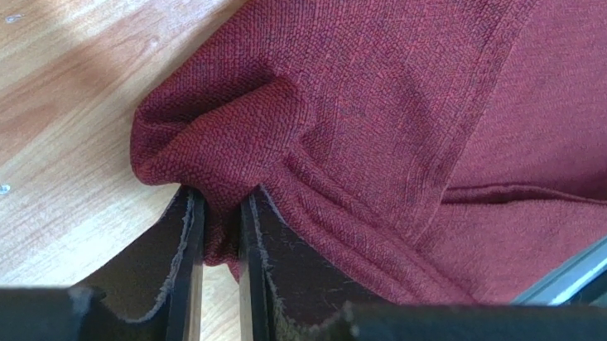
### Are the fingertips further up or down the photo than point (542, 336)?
up

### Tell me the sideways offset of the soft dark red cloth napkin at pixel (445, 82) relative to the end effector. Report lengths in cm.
right: 7.1

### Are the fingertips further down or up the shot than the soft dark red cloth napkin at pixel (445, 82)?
down

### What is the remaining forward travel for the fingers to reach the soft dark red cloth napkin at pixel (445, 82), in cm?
4.1

